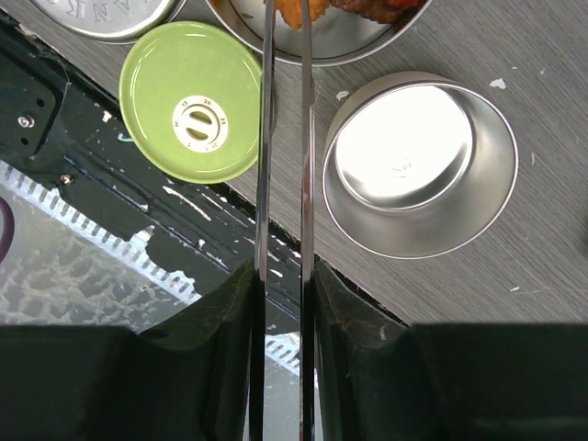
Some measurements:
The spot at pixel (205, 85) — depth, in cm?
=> 25.7
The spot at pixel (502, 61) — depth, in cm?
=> 23.9
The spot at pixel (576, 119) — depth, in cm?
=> 25.1
